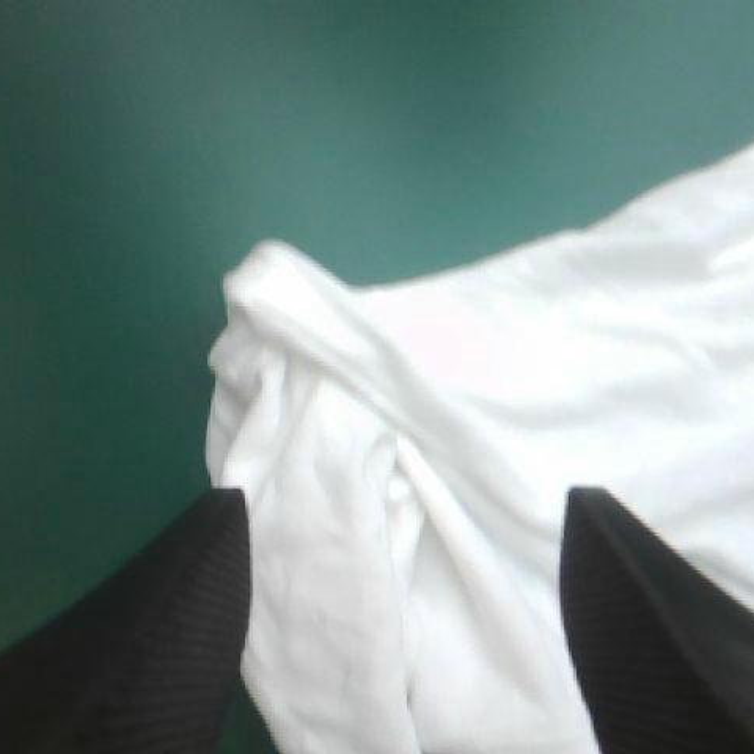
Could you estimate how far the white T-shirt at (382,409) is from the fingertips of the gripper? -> 15.2cm
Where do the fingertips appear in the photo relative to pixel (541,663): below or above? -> above
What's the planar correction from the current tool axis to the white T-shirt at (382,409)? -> 0.8cm left; 4.8cm down
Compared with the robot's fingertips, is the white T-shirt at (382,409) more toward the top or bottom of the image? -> top
